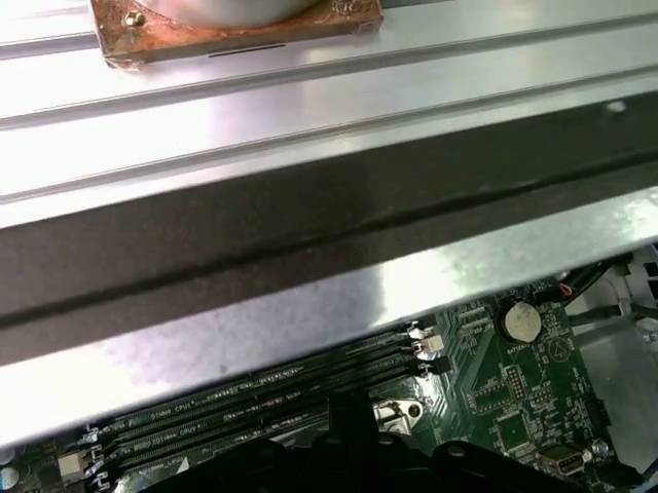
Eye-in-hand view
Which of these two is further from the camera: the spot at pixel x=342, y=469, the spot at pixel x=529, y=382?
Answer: spot at pixel x=529, y=382
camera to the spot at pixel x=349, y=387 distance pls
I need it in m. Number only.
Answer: 0.182
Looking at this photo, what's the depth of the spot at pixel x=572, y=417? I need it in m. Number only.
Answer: 0.202
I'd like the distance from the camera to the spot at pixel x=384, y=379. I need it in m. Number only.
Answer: 0.186
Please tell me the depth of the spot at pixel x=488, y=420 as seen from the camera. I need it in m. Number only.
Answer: 0.194
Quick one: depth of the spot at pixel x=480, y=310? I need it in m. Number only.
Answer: 0.204
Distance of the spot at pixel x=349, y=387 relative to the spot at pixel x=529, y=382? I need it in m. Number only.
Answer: 0.093
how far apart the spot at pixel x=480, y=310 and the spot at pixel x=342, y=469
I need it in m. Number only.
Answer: 0.135
